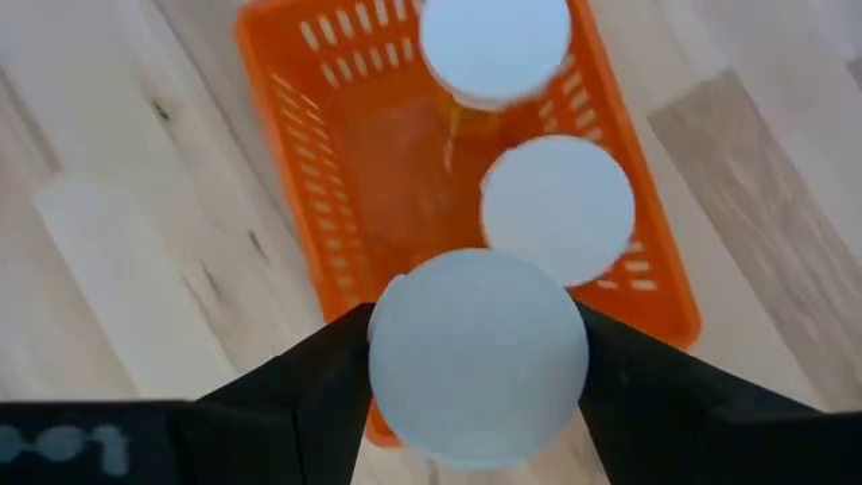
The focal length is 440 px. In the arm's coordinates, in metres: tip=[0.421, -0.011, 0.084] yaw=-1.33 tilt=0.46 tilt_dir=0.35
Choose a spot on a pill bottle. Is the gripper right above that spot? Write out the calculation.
Pill bottle: pixel (474, 357)
Going straight down, the gripper lands at: (474, 322)
Gap right in the image: about -0.001 m
Gap up in the image: about -0.005 m
Image right, in the arm's axes = (cos(yaw), sin(yaw)) = (cos(-1.33), sin(-1.33)) = (0.238, -0.971)
Image up, in the arm's axes = (-sin(yaw), cos(yaw)) = (0.971, 0.238)
Move = gap right * image right + gap up * image up = -0.001 * (0.238, -0.971) + (-0.005) * (0.971, 0.238) = (-0.005, 0.000) m
Goal = tip + move = (0.421, -0.011) + (-0.005, 0.000) = (0.416, -0.011) m
Distance to move = sqrt((-0.005)^2 + 0.000^2) = 0.005 m
Lined up (within 0.02 m)? 0.005 < 0.02, so yes
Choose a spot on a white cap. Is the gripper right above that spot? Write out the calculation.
White cap: pixel (403, 336)
Going straight down, the gripper lands at: (474, 322)
Gap right in the image: about -0.015 m
Gap up in the image: about -0.001 m
Image right, in the arm's axes = (cos(yaw), sin(yaw)) = (cos(-1.33), sin(-1.33)) = (0.238, -0.971)
Image up, in the arm's axes = (-sin(yaw), cos(yaw)) = (0.971, 0.238)
Move = gap right * image right + gap up * image up = -0.015 * (0.238, -0.971) + (-0.001) * (0.971, 0.238) = (-0.005, 0.014) m
Goal = tip + move = (0.421, -0.011) + (-0.005, 0.014) = (0.416, 0.003) m
Distance to move = sqrt((-0.005)^2 + 0.014^2) = 0.015 m
Lined up (within 0.02 m)? 0.015 < 0.02, so yes
